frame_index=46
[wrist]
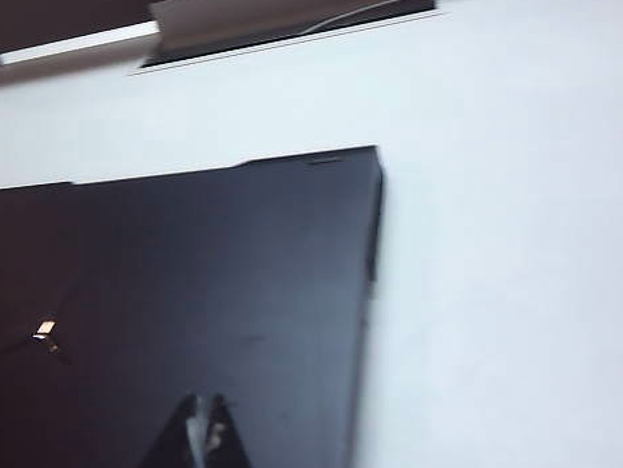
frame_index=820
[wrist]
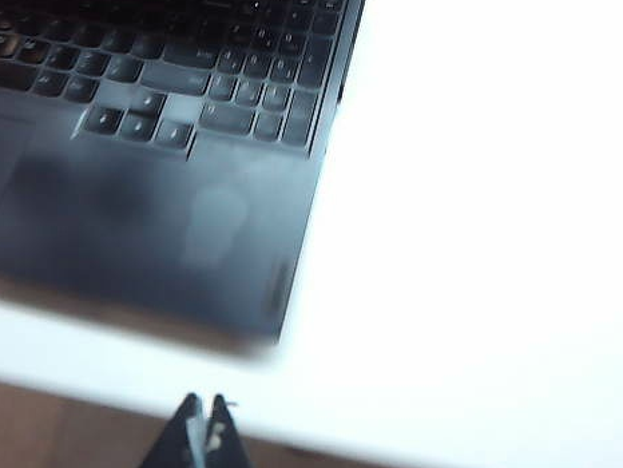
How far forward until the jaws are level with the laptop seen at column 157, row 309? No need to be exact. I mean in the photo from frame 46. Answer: Only counting the approach direction, the laptop seen at column 157, row 309 is forward of the fingertip plane by 0.19 m.
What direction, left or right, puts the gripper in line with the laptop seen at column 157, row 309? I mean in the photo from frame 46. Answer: The laptop seen at column 157, row 309 is positioned to the gripper's left.
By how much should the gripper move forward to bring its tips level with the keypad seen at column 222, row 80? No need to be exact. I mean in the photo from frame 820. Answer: The approach-axis offset between the TCP and the keypad seen at column 222, row 80 is 0.26 m.
